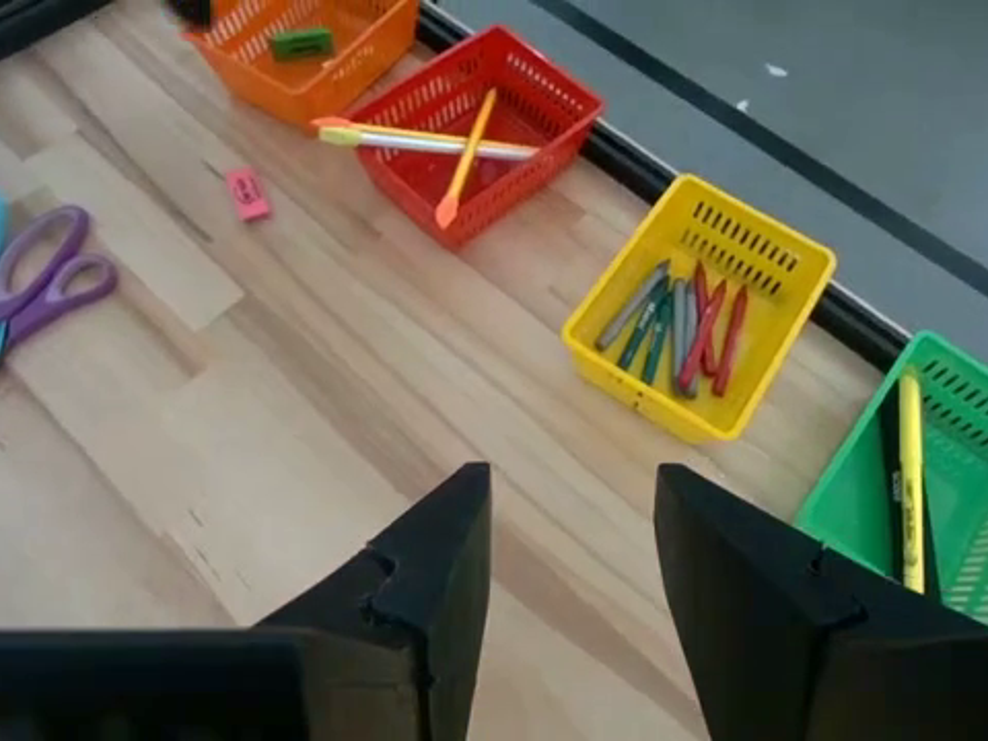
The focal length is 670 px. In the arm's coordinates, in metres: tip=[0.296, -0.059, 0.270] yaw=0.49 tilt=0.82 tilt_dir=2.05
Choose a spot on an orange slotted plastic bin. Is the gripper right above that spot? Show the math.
Orange slotted plastic bin: at (305, 89)
Where the gripper would land: (529, 637)
Gap right in the picture ≈ -0.155 m
Gap up in the picture ≈ 0.345 m
Picture right, in the arm's axes = (cos(yaw), sin(yaw)) = (cos(0.49), sin(0.49)) = (0.882, 0.471)
Picture up, in the arm's axes = (-sin(yaw), cos(yaw)) = (-0.471, 0.882)
Move = gap right · picture right + gap up · picture up = -0.155 · (0.882, 0.471) + 0.345 · (-0.471, 0.882) = (-0.299, 0.231) m
Target = tip + move = (0.296, -0.059) + (-0.299, 0.231) = (-0.003, 0.172) m
Length of the move = √((-0.299)² + 0.231²) = 0.378 m
Lined up (within 0.02 m)? 0.378 ≥ 0.02, so no
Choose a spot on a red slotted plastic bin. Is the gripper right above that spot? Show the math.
Red slotted plastic bin: at (548, 110)
Where the gripper would land: (529, 637)
Gap right in the picture ≈ 0.014 m
Gap up in the picture ≈ 0.363 m
Picture right, in the arm's axes = (cos(yaw), sin(yaw)) = (cos(0.49), sin(0.49)) = (0.882, 0.471)
Picture up, in the arm's axes = (-sin(yaw), cos(yaw)) = (-0.471, 0.882)
Move = gap right · picture right + gap up · picture up = 0.014 · (0.882, 0.471) + 0.363 · (-0.471, 0.882) = (-0.159, 0.327) m
Target = tip + move = (0.296, -0.059) + (-0.159, 0.327) = (0.137, 0.268) m
Length of the move = √((-0.159)² + 0.327²) = 0.364 m
Lined up (within 0.02 m)? 0.364 ≥ 0.02, so no
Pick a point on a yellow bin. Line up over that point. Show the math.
Yellow bin: at (702, 227)
Where the gripper would land: (529, 637)
Gap right in the picture ≈ 0.117 m
Gap up in the picture ≈ 0.258 m
Picture right, in the arm's axes = (cos(yaw), sin(yaw)) = (cos(0.49), sin(0.49)) = (0.882, 0.471)
Picture up, in the arm's axes = (-sin(yaw), cos(yaw)) = (-0.471, 0.882)
Move = gap right · picture right + gap up · picture up = 0.117 · (0.882, 0.471) + 0.258 · (-0.471, 0.882) = (-0.018, 0.283) m
Target = tip + move = (0.296, -0.059) + (-0.018, 0.283) = (0.278, 0.224) m
Length of the move = √((-0.018)² + 0.283²) = 0.284 m
Lined up before moving (within 0.02 m)? 0.284 ≥ 0.02, so no
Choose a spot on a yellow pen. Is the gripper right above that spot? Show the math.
Yellow pen: at (908, 387)
Where the gripper would land: (529, 637)
Gap right in the picture ≈ 0.231 m
Gap up in the picture ≈ 0.141 m
Picture right, in the arm's axes = (cos(yaw), sin(yaw)) = (cos(0.49), sin(0.49)) = (0.882, 0.471)
Picture up, in the arm's axes = (-sin(yaw), cos(yaw)) = (-0.471, 0.882)
Move = gap right · picture right + gap up · picture up = 0.231 · (0.882, 0.471) + 0.141 · (-0.471, 0.882) = (0.137, 0.233) m
Target = tip + move = (0.296, -0.059) + (0.137, 0.233) = (0.433, 0.174) m
Length of the move = √(0.137² + 0.233²) = 0.270 m
Lined up (within 0.02 m)? 0.270 ≥ 0.02, so no
